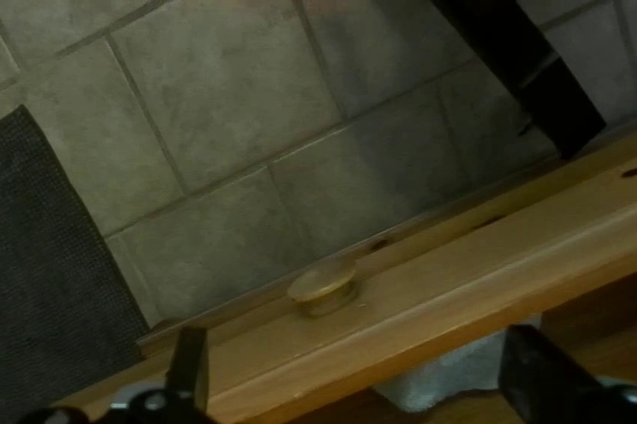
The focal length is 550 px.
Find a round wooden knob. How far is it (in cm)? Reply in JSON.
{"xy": [323, 289], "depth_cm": 30.6}
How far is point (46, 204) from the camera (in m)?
1.062
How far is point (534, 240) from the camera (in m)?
0.276
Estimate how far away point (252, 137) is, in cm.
100.2
